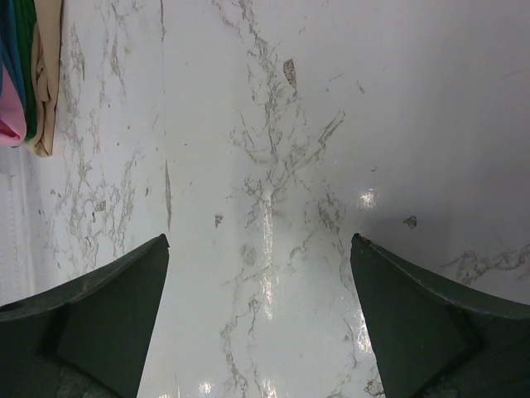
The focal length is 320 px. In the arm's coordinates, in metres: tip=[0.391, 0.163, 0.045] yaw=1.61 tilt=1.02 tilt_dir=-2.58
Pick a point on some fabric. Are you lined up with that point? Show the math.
Fabric: at (12, 111)
Where the gripper would land, going straight down: (297, 236)
Error right in the picture ≈ -0.319 m
Error up in the picture ≈ 0.109 m
Picture right, in the arm's axes = (cos(yaw), sin(yaw)) = (cos(1.61), sin(1.61)) = (-0.039, 0.999)
Picture up, in the arm's axes = (-sin(yaw), cos(yaw)) = (-0.999, -0.039)
Move = error right × picture right + error up × picture up = -0.319 × (-0.039, 0.999) + 0.109 × (-0.999, -0.039) = (-0.096, -0.323) m
Goal = tip + move = (0.391, 0.163) + (-0.096, -0.323) = (0.295, -0.160) m
Length of the move = √((-0.096)² + (-0.323)²) = 0.337 m
Lined up (within 0.02 m)? 0.337 ≥ 0.02, so no
